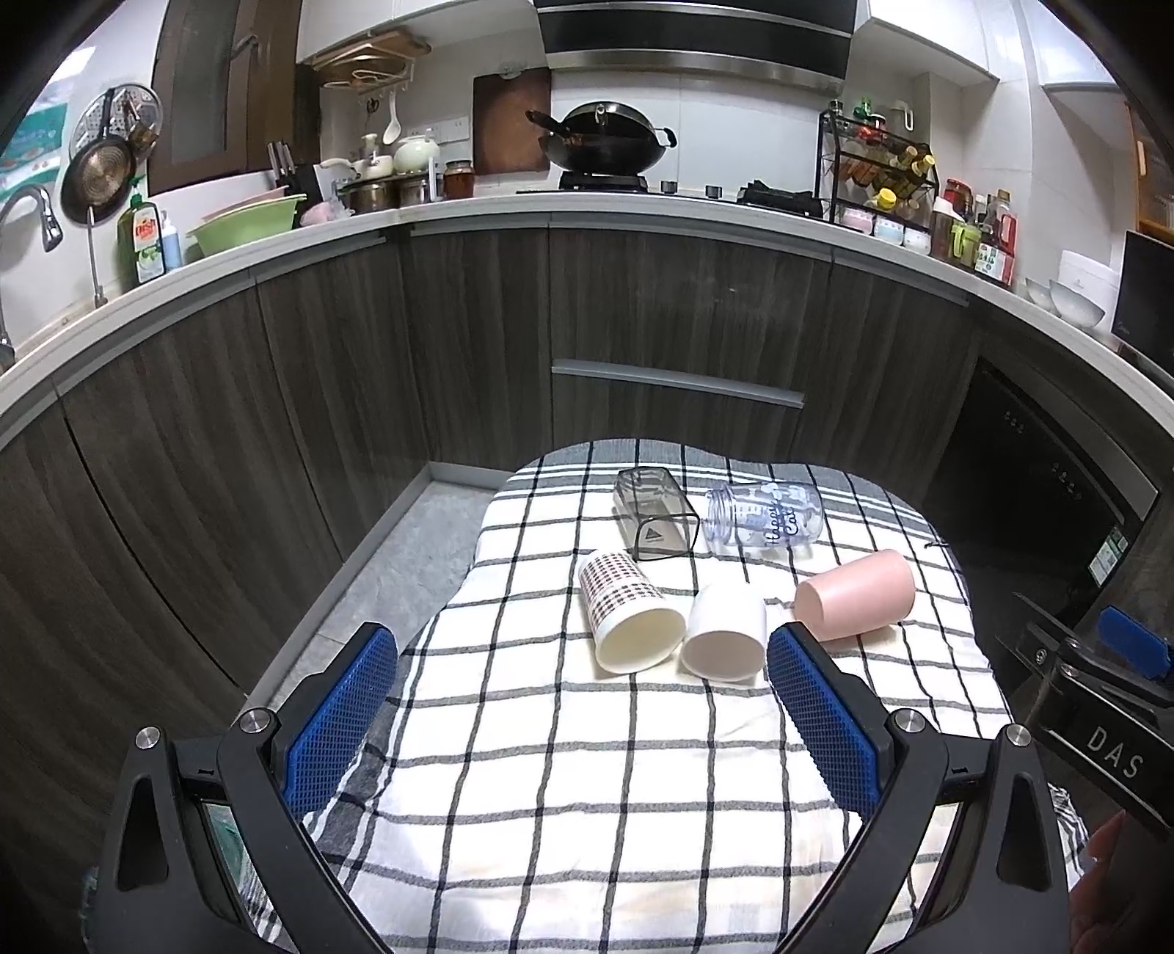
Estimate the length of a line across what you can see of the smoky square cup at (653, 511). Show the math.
Real span ≈ 9.0 cm
Edges: (615, 515), (691, 508)
Apparent span = √((691 - 615)² + (515 - 508)²) = 76 px
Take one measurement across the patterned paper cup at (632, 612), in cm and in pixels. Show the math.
Real span ≈ 10.1 cm
Edges: (615, 551), (648, 668)
Apparent span = √((648 - 615)² + (668 - 551)²) = 122 px
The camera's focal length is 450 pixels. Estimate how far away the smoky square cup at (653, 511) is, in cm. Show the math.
Depth = focal length · real span / apparent span = 450 · 9.0 / 76 = 53.3 cm
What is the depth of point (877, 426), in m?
0.89
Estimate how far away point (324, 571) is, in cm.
88.0
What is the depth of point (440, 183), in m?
1.12
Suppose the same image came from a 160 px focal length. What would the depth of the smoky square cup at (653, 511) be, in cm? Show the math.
Depth = focal length · real span / apparent span = 160 · 9.0 / 76 = 18.9 cm
